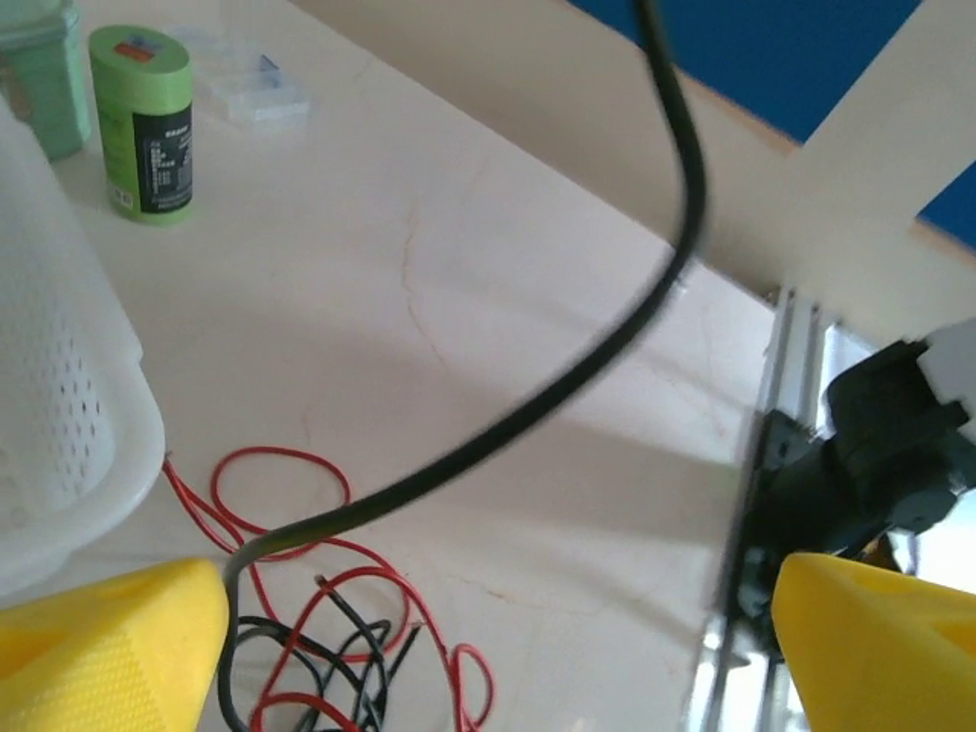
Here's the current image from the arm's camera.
Prompt: Seen from the camera, to align the gripper with the small green cylinder at column 141, row 67, should I move the gripper left or right? Return JSON.
Response: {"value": "left"}

Prompt: From the camera's view, which way would the small green cylinder at column 141, row 67 have to be slid to move it toward the gripper, left or right? Return JSON.
Response: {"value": "right"}

